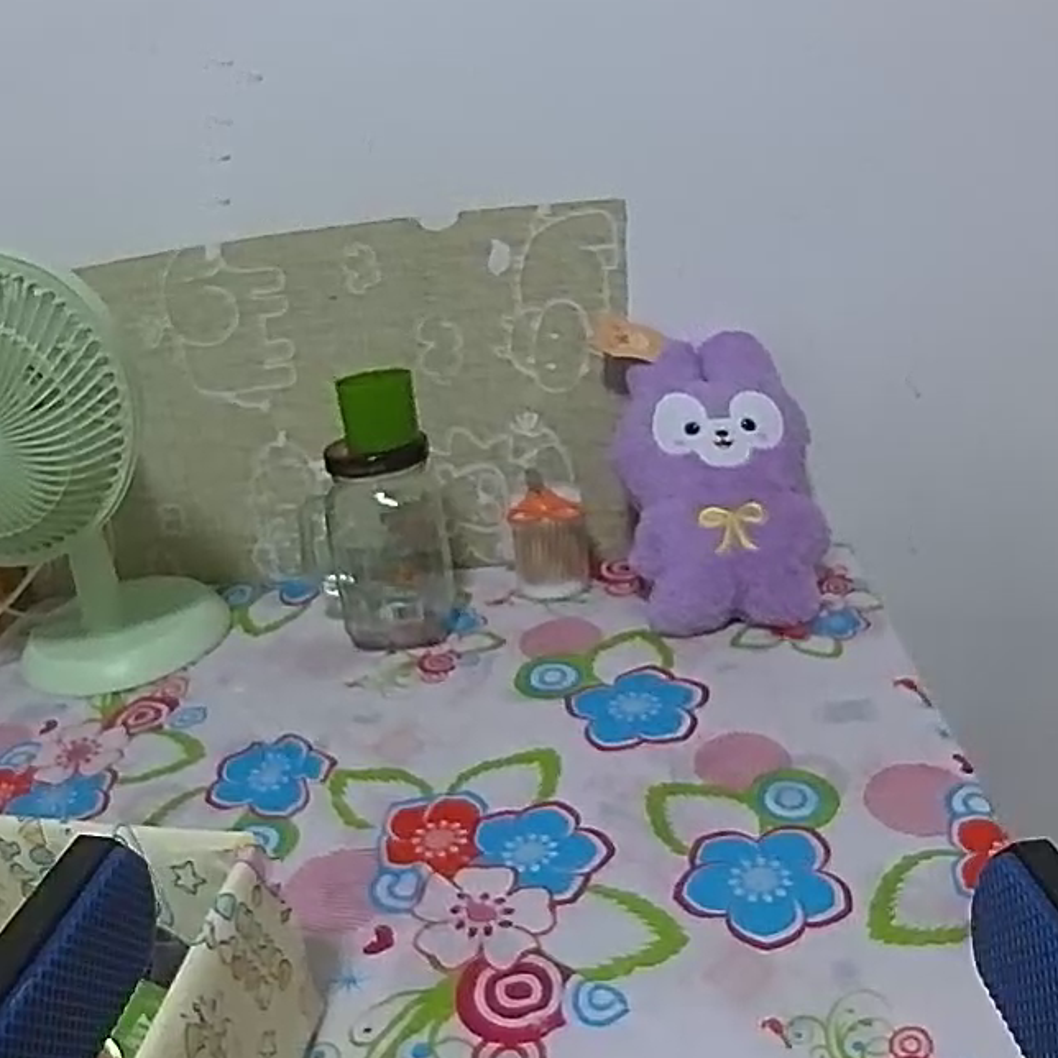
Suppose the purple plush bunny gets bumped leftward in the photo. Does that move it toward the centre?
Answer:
Yes.
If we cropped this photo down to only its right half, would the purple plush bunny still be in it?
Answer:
Yes.
